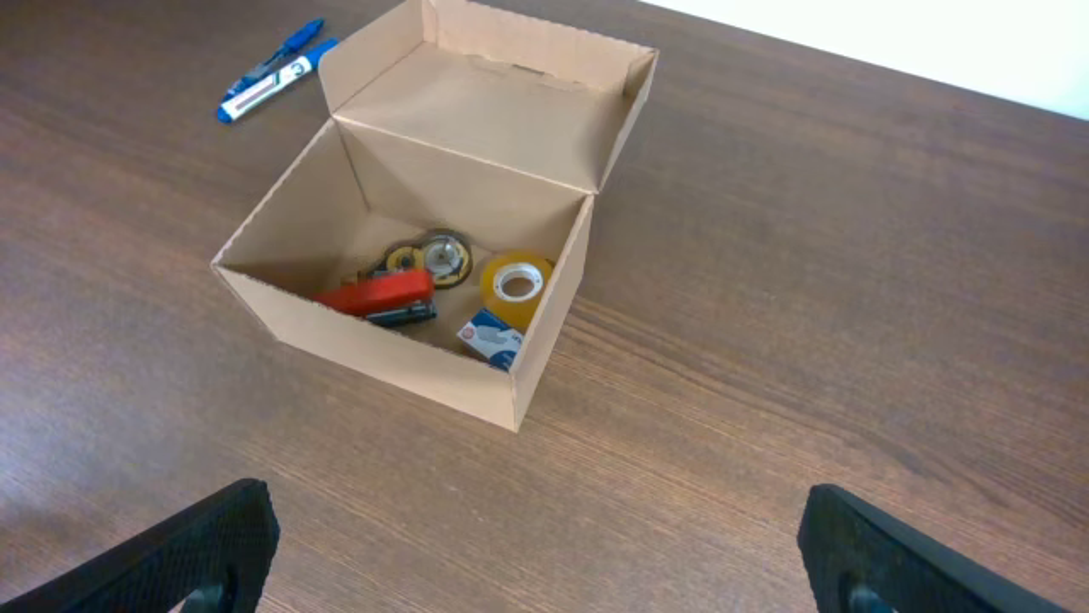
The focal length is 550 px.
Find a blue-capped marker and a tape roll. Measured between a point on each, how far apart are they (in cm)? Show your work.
Blue-capped marker: pixel (274, 84), depth ≈ 52.2 cm
Tape roll: pixel (516, 274), depth ≈ 42.1 cm
Gap across the image ≈ 30.0 cm
Depth gap = 52.2 - 42.1 = 10.1 cm
Total distance = √(gap across the image² + depth gap²) = √(30.0² + 10.1²) = 31.7 cm
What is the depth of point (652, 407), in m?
0.384
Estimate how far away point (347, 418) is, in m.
0.378
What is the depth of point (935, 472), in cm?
36.5
